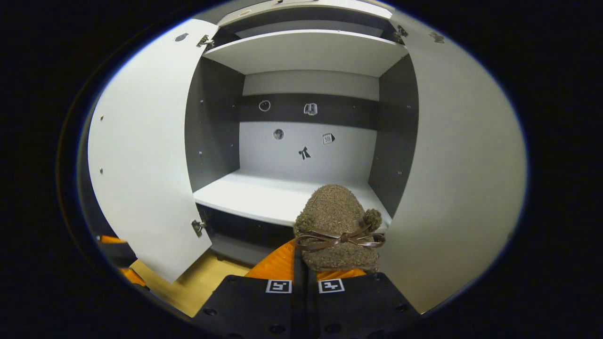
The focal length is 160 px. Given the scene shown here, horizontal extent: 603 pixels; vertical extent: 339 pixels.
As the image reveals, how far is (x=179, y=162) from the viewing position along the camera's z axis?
0.850ft

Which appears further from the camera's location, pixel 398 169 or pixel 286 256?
pixel 398 169

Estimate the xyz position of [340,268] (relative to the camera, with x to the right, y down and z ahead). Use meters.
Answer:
(0.027, 0.076, 0.084)

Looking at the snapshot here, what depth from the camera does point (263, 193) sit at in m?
0.383

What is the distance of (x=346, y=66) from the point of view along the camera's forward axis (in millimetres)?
351

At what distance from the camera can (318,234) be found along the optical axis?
0.118m

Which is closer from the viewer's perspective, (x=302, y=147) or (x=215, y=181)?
(x=215, y=181)

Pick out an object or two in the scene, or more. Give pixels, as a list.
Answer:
- brown fuzzy shoe (337, 221)

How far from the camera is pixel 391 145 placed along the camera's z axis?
0.330 metres

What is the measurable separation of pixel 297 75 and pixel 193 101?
358mm

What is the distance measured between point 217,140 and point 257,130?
159 millimetres

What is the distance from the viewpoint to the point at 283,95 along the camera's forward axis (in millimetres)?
458

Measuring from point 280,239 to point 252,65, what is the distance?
67.4cm

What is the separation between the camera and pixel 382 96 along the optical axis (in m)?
0.375

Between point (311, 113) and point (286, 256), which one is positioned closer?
point (286, 256)

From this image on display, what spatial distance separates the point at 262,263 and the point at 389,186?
1.102 ft

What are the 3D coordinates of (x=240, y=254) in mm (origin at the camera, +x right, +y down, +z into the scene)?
(-182, 268, 349)

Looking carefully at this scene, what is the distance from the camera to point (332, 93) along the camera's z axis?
1.419 ft
